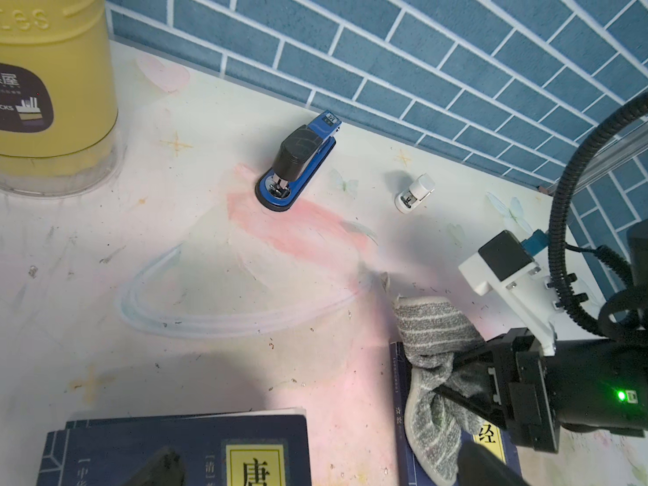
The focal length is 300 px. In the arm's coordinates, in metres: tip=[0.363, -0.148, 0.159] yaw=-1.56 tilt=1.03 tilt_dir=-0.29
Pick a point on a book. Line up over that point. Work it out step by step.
Book: at (213, 469)
Going straight down, the gripper lands at: (257, 450)
Error right in the picture ≈ -0.019 m
Error up in the picture ≈ -0.008 m
Picture right, in the arm's axes = (cos(yaw), sin(yaw)) = (cos(-1.56), sin(-1.56)) = (0.011, -1.000)
Picture up, in the arm's axes = (-sin(yaw), cos(yaw)) = (1.000, 0.011)
Move = error right × picture right + error up × picture up = -0.019 × (0.011, -1.000) + (-0.008) × (1.000, 0.011) = (-0.008, 0.019) m
Goal = tip + move = (0.363, -0.148) + (-0.008, 0.019) = (0.355, -0.129) m
Distance to move = √((-0.008)² + 0.019²) = 0.021 m
Lined up before moving (within 0.02 m)? 0.021 ≥ 0.02, so no
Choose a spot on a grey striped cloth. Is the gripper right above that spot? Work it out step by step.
Grey striped cloth: at (436, 330)
Going straight down, the gripper lands at: (257, 450)
Error right in the picture ≈ 0.154 m
Error up in the picture ≈ 0.085 m
Picture right, in the arm's axes = (cos(yaw), sin(yaw)) = (cos(-1.56), sin(-1.56)) = (0.011, -1.000)
Picture up, in the arm's axes = (-sin(yaw), cos(yaw)) = (1.000, 0.011)
Move = error right × picture right + error up × picture up = 0.154 × (0.011, -1.000) + 0.085 × (1.000, 0.011) = (0.087, -0.153) m
Goal = tip + move = (0.363, -0.148) + (0.087, -0.153) = (0.450, -0.301) m
Distance to move = √(0.087² + (-0.153)²) = 0.176 m
Lined up (within 0.02 m)? 0.176 ≥ 0.02, so no
